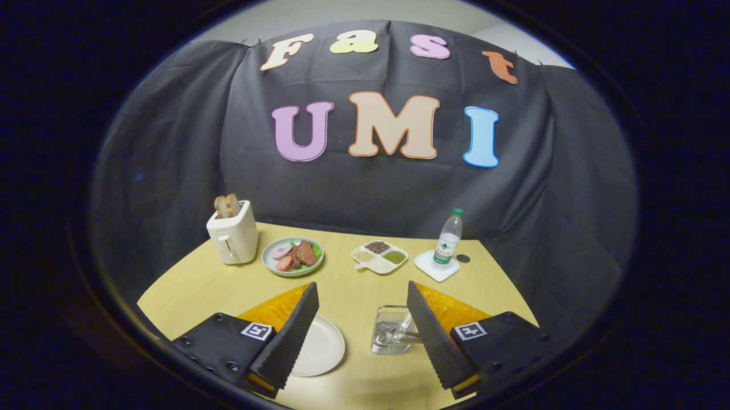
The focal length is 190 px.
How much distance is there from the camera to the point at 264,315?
3.20 inches

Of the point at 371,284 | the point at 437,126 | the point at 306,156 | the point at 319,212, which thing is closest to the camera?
the point at 371,284

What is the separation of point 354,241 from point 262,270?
0.363 m

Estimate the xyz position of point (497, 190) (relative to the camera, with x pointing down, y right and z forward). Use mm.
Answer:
(-107, 555, 663)

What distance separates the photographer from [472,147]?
2.060 ft

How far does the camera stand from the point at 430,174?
0.701 metres

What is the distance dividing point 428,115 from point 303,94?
21.26 inches

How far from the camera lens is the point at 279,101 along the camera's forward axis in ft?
2.084

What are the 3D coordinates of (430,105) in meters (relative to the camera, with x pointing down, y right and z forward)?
(-0.480, 0.240, 0.587)

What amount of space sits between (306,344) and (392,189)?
0.669m

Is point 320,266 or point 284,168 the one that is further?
point 284,168

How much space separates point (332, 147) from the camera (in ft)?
2.313

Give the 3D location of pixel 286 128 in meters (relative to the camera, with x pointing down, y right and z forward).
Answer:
(-0.417, -0.358, 0.686)

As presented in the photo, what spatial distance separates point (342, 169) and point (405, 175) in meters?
0.254

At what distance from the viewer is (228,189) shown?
0.843 m

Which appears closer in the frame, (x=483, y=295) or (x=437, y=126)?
(x=483, y=295)

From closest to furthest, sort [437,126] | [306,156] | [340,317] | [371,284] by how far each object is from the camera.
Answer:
[340,317] < [371,284] < [437,126] < [306,156]

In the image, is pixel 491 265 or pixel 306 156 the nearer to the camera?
pixel 491 265

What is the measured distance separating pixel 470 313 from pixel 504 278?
56.9 centimetres

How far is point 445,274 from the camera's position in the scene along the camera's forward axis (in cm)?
50.3

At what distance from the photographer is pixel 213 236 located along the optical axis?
419mm

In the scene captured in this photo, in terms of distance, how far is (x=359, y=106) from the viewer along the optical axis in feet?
2.048

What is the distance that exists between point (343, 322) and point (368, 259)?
26.0cm
